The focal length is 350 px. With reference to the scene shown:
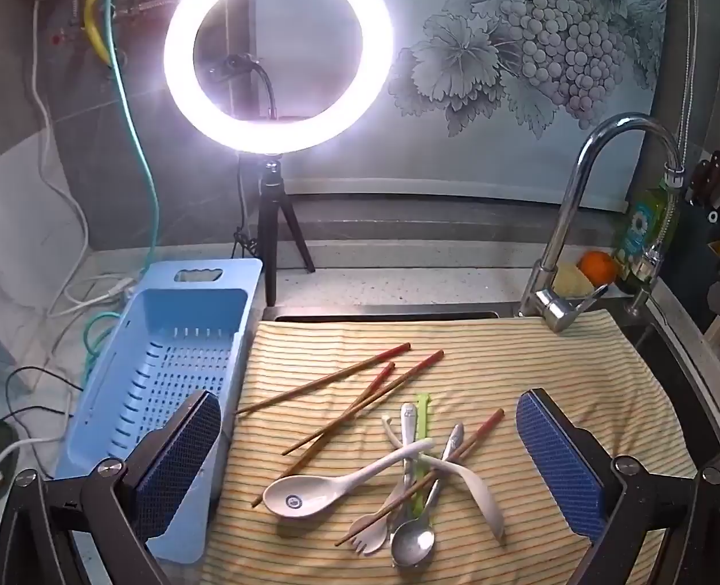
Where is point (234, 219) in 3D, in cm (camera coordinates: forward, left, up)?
(53.8, 20.4, 11.7)

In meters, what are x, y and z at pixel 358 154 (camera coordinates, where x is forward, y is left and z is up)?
(0.536, 0.003, 0.221)

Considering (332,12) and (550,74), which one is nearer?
(332,12)

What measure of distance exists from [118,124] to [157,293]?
280mm

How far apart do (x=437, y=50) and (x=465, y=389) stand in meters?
0.47

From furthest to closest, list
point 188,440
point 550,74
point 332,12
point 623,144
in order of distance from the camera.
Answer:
point 623,144
point 550,74
point 332,12
point 188,440

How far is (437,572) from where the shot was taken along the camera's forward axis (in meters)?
0.22

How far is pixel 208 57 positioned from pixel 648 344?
0.81m

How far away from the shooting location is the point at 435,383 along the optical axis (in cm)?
37.9

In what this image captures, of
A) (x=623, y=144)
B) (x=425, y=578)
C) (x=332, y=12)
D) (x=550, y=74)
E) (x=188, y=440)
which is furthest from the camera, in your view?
(x=623, y=144)

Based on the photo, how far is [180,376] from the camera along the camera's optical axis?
0.40 m

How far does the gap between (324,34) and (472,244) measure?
0.41 meters

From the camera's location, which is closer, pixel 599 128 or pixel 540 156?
pixel 599 128

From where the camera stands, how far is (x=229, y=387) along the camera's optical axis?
12.36 inches

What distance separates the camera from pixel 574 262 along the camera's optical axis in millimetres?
595

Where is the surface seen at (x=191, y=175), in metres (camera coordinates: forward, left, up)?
(0.480, 0.261, 0.180)

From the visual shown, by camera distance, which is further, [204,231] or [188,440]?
[204,231]

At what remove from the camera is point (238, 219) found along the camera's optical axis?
21.18 inches

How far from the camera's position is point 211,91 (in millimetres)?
375

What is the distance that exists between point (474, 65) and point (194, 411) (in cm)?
56.4

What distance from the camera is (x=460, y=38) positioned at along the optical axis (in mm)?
412

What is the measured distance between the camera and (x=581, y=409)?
1.101 feet

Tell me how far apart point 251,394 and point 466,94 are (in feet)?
1.70
